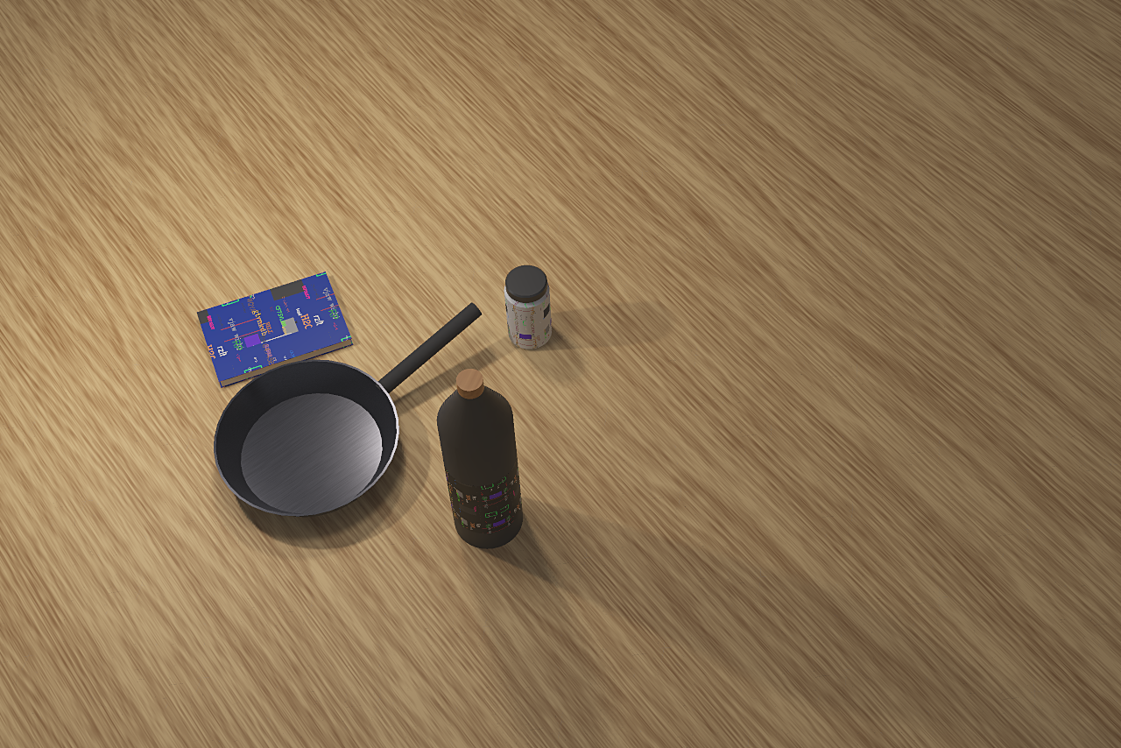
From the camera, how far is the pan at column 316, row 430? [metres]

1.98 m

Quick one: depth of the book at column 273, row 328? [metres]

2.07 m

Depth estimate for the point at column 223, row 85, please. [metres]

2.36 m

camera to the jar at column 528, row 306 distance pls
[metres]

1.97 m

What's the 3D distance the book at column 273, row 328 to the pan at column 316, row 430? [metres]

0.18 m

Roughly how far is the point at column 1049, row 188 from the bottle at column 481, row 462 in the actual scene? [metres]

1.02 m

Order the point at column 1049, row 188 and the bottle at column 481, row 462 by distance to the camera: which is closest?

the bottle at column 481, row 462

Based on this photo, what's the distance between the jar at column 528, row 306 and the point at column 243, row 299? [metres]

0.42 m

